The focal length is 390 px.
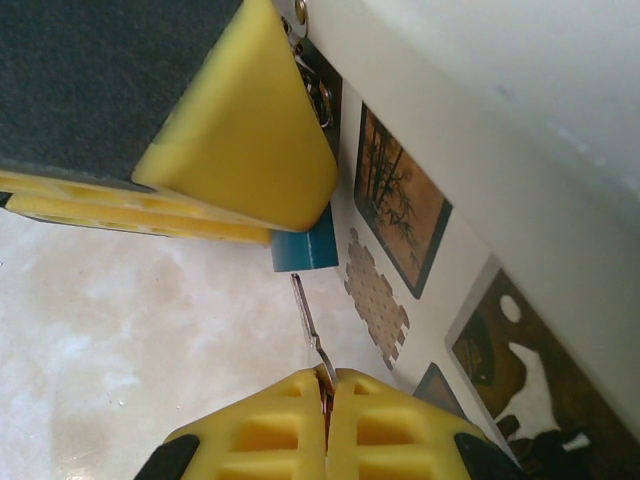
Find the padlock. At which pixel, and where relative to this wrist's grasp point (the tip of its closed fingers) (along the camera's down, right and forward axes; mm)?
(304, 251), offset (-34, -4, -5)

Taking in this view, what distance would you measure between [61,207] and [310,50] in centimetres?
6.3

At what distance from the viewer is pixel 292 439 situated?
2.80 inches

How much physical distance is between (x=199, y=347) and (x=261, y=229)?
0.080 metres

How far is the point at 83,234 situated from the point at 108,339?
62 mm

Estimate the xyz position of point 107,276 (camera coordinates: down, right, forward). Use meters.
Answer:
(0.015, -0.097, 0.178)

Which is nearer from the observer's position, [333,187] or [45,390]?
[333,187]

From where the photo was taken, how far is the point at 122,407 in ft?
0.478

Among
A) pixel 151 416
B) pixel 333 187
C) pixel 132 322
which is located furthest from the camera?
pixel 132 322

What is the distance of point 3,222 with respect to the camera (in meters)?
0.205

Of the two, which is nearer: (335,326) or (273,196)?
(273,196)

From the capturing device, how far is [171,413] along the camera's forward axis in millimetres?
142

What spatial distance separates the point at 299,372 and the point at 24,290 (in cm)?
16.1

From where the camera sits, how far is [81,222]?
98mm

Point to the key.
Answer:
(306,320)

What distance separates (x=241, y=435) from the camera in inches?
2.76

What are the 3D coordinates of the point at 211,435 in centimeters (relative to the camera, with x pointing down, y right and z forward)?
(3.1, -1.8, 6.4)

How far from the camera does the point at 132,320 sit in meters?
0.164

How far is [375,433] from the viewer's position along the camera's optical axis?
0.237 feet
